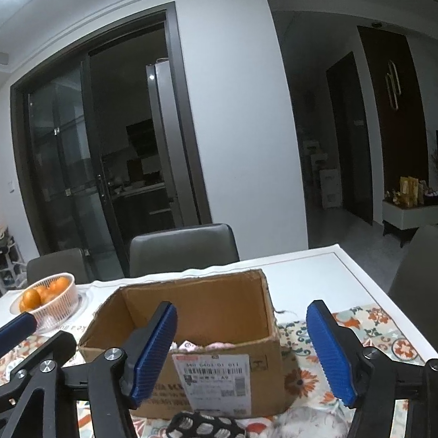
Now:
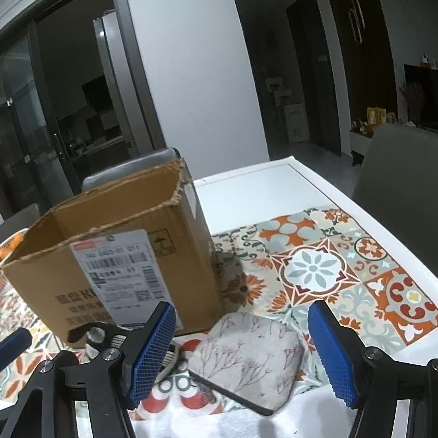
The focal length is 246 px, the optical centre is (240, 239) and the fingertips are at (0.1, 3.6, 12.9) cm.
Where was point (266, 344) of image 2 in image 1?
[320, 431]
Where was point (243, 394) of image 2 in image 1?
out of view
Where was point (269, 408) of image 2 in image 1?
out of view
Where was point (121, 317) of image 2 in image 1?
[199, 404]
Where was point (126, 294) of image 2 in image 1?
[212, 391]
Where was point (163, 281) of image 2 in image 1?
[249, 386]
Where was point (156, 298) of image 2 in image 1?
[237, 395]
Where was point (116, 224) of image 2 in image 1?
[223, 348]
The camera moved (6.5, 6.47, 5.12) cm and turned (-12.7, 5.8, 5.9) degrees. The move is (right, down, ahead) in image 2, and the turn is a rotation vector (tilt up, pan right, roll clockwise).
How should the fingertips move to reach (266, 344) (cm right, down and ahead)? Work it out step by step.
Match in image 1: (320, 431)
Lens distortion: too large to triangulate
Depth by eye ~ 20.6 cm
Right of the camera ~ 2.3 cm
Down from the camera ~ 9.4 cm
From the fingertips = (right, down, depth) - fingertips = (2.3, 9.4, 20.6) - (0.1, 3.6, 12.9) = (2.2, 5.8, 7.7) cm
Between the fingers? no
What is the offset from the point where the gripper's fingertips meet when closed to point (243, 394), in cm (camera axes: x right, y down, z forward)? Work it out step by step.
Match in image 1: out of view, so can't triangulate
Depth by eye ~ 17.8 cm
Right of the camera ~ 0.2 cm
Down from the camera ~ 13.1 cm
From the fingertips = (right, down, depth) - fingertips = (0.2, 13.1, 17.8) - (0.1, 3.6, 12.9) = (0.1, 9.5, 4.9) cm
Between the fingers? no
